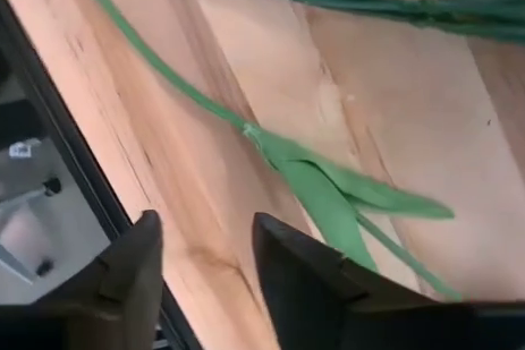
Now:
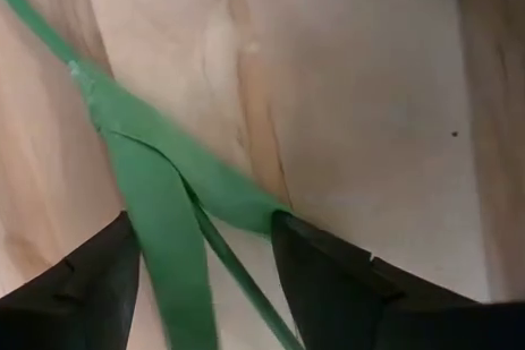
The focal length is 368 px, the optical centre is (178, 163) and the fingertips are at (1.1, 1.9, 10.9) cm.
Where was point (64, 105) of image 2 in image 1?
[230, 155]
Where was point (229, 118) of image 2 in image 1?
[343, 140]
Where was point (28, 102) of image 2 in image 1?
[203, 156]
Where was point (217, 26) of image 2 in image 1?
[326, 88]
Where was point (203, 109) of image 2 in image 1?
[325, 137]
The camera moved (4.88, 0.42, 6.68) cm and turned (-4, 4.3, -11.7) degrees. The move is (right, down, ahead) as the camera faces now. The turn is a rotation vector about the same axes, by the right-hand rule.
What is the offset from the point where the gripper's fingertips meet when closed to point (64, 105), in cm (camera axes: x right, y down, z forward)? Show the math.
In image 1: (230, 155)
Lens distortion: small
With the camera's turn undone = (230, 155) rotated by (4, -4.3, 11.7) degrees = (206, 137)
Shift in x = 206 - 64 = 142 px
Pixels from centre = 206 - 178 = 28 px
Depth = (focal length × move right - pixels from centre × move ahead) / shift = (368 × 4.88 - 28 × 6.68) / 142 = (1795.84 - 187.04) / 142 = 1608.8 / 142 = 11.3 cm
Right of the camera = (x - centre x) × depth / focal length = (64 - 178) × 11.3 / 368 = -3.5 cm
Down from the camera = (y - centre y) × depth / focal length = (105 - 163) × 11.3 / 368 = -1.8 cm
Offset = (right, down, depth) - fingertips = (-3.5, -1.8, 11.3) - (1.1, 1.9, 10.9) = (-4.6, -3.7, 0.4) cm
Between the fingers? no
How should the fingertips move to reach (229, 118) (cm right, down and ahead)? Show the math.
In image 1: (343, 140)
Lens distortion: small
With the camera's turn undone = (343, 140) rotated by (4, -4.3, 11.7) degrees = (315, 146)
Shift in x = 315 - 229 = 86 px
Pixels from centre = 315 - 178 = 137 px
Depth = (focal length × move right - pixels from centre × move ahead) / shift = (368 × 4.88 - 137 × 6.68) / 86 = (1795.84 - 915.16) / 86 = 880.68 / 86 = 10.2 cm
Right of the camera = (x - centre x) × depth / focal length = (229 - 178) × 10.2 / 368 = 1.4 cm
Down from the camera = (y - centre y) × depth / focal length = (118 - 163) × 10.2 / 368 = -1.2 cm
Offset = (right, down, depth) - fingertips = (1.4, -1.2, 10.2) - (1.1, 1.9, 10.9) = (0.3, -3.1, -0.7) cm
Between the fingers? no
